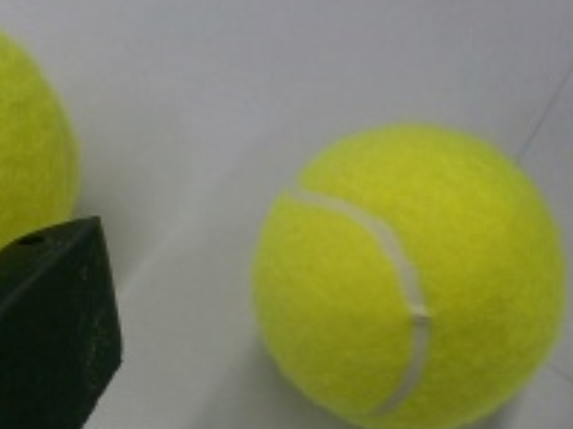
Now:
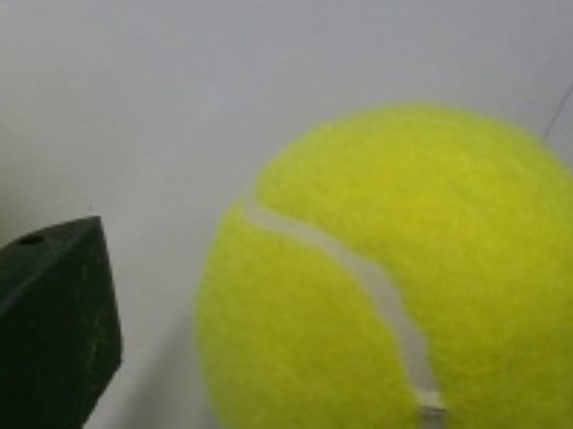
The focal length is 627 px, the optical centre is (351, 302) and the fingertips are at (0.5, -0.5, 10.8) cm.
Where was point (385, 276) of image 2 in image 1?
[389, 230]
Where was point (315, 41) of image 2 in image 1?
[336, 81]
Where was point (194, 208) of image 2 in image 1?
[241, 209]
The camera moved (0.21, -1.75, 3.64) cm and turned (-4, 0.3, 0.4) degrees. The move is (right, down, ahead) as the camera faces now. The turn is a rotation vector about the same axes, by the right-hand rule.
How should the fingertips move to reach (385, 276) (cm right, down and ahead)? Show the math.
Match in image 1: (389, 230)
Lens distortion: small
Without the rotation = (389, 230) rotated by (4, -0.3, -0.4) degrees = (385, 185)
Parallax in y = 185 − 276 = -91 px
Pixels from centre = 185 − 302 = -117 px
Depth = (focal length × move down − pixels from centre × move ahead) ÷ parallax = (627 × (-1.75) − (-117) × 3.64) ÷ (-91) = (-1097.25 − (-425.88)) ÷ (-91) = -671.37 ÷ (-91) = 7.4 cm
Right of the camera = (x − centre x) × depth ÷ focal length = (385 − 351) × 7.4 ÷ 627 = 0.4 cm
Down from the camera = (y − centre y) × depth ÷ focal length = (276 − 302) × 7.4 ÷ 627 = -0.3 cm
Offset = (right, down, depth) − fingertips = (0.4, -0.3, 7.4) − (0.5, -0.5, 10.8) = (-0.1, 0.2, -3.4) cm
Between the fingers? maybe
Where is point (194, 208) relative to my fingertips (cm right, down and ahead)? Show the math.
Match in image 1: (241, 209)
Lens distortion: small
Without the rotation = (241, 209) rotated by (4, -0.3, -0.4) degrees = (235, 164)
Parallax in y = 164 − 208 = -44 px
Pixels from centre = 164 − 302 = -138 px
Depth = (focal length × move down − pixels from centre × move ahead) ÷ parallax = (627 × (-1.75) − (-138) × 3.64) ÷ (-44) = (-1097.25 − (-502.32)) ÷ (-44) = -594.93 ÷ (-44) = 13.5 cm
Right of the camera = (x − centre x) × depth ÷ focal length = (194 − 351) × 13.5 ÷ 627 = -3.4 cm
Down from the camera = (y − centre y) × depth ÷ focal length = (208 − 302) × 13.5 ÷ 627 = -2.0 cm
Offset = (right, down, depth) − fingertips = (-3.4, -2.0, 13.5) − (0.5, -0.5, 10.8) = (-3.9, -1.5, 2.7) cm
Between the fingers? no
